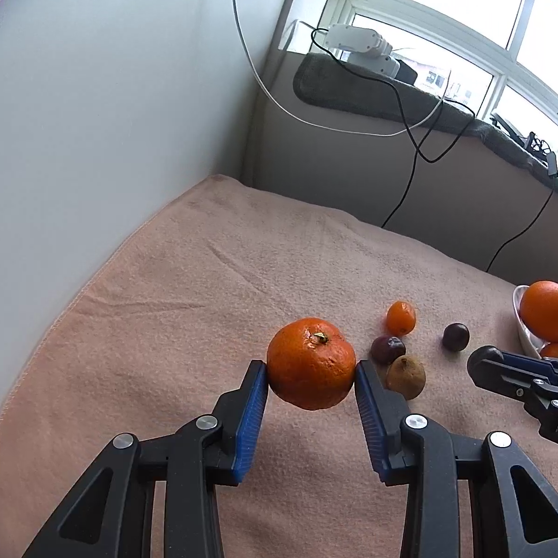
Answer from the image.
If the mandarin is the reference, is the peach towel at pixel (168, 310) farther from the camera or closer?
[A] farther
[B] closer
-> A
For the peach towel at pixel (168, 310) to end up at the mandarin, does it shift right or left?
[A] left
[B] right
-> B
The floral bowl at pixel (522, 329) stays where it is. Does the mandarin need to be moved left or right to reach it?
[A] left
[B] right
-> B
